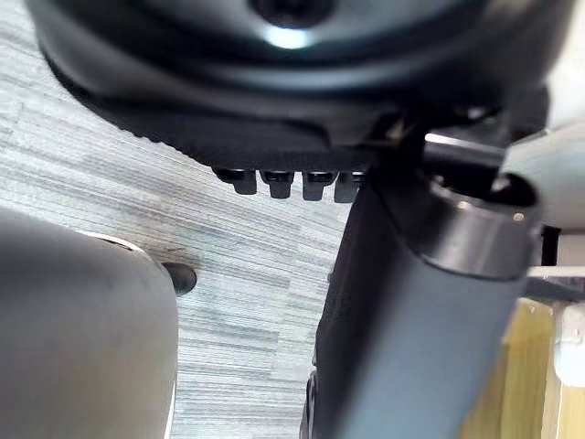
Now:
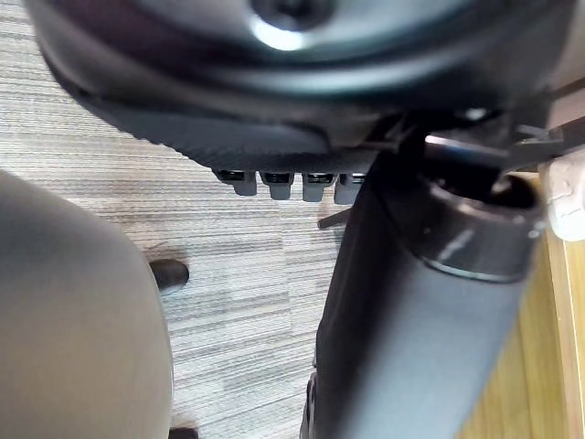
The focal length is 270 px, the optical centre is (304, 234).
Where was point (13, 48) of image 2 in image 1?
hidden
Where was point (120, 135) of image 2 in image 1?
hidden
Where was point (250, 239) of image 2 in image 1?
[261, 270]
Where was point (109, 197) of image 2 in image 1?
[152, 193]
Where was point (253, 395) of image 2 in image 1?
[209, 429]
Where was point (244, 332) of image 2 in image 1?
[223, 360]
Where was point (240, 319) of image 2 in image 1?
[225, 346]
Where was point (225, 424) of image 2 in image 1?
out of view
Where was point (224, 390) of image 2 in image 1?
[183, 414]
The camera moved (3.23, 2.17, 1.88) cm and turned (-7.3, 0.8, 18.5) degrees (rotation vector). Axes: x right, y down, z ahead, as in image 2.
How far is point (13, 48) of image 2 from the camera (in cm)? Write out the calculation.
In image 1: hidden, so can't triangulate
Depth by eye ~ 43.6 cm
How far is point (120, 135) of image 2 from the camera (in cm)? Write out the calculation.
In image 1: hidden, so can't triangulate
Depth by eye ~ 49.8 cm
